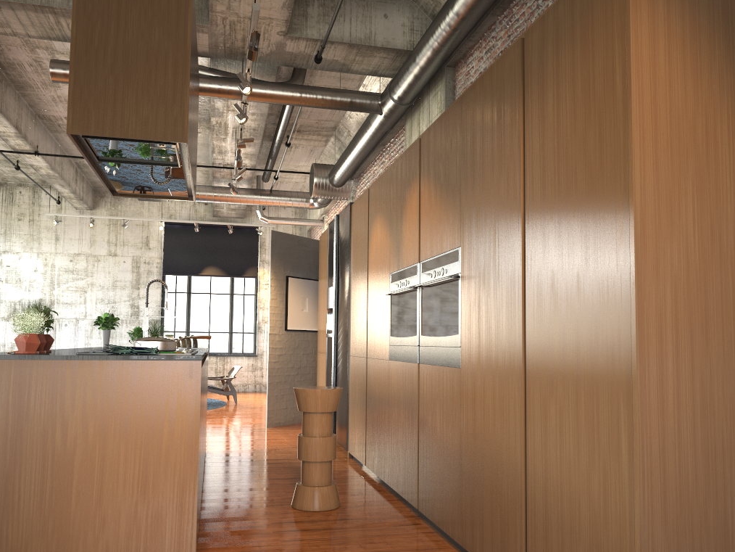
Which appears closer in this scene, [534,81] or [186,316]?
[534,81]

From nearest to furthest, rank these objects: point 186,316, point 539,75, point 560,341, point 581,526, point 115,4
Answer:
point 581,526
point 560,341
point 539,75
point 115,4
point 186,316

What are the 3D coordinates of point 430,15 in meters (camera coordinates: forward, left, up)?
(7.41, -0.72, 2.96)

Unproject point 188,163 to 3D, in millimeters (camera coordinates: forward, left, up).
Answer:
(4255, 1180, 738)

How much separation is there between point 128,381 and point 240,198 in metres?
10.1

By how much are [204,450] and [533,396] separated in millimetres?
3839

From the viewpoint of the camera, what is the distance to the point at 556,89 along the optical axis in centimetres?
310

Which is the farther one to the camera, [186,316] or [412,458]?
[186,316]

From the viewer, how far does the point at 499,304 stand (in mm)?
3618

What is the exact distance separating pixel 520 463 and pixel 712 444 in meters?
1.04

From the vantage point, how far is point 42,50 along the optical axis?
8.89 meters

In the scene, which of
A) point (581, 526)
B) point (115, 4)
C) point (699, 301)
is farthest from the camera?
point (115, 4)

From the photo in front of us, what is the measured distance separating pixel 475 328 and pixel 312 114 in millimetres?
8055

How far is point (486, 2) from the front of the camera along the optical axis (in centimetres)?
544

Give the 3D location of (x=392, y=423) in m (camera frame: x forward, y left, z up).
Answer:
(5.65, -0.22, -1.31)

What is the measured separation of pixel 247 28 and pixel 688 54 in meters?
5.32

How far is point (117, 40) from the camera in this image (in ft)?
12.4

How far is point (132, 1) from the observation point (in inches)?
151

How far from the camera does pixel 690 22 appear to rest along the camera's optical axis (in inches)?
103

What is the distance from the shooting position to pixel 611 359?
257 cm

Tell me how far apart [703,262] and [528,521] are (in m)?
1.53

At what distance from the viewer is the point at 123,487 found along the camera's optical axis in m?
3.49

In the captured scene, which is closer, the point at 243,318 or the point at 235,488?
the point at 235,488
